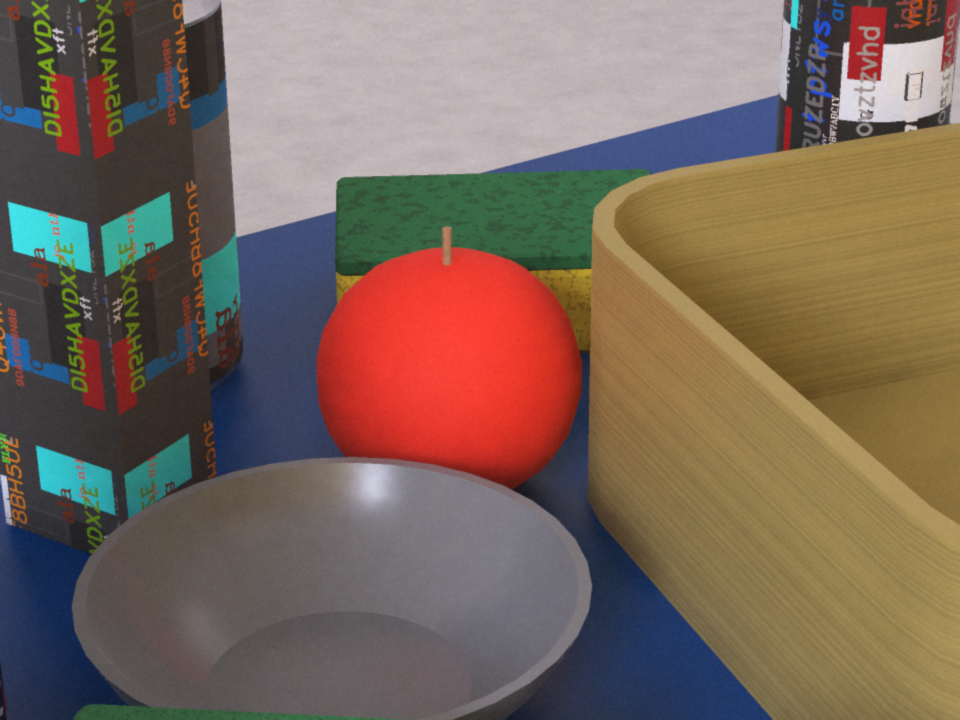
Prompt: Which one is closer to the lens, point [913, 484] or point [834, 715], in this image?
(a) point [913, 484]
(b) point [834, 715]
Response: b

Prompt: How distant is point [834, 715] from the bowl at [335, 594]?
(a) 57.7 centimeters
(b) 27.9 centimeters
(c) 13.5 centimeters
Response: c

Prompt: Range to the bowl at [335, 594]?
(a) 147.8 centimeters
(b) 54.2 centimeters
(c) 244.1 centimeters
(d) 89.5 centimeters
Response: b

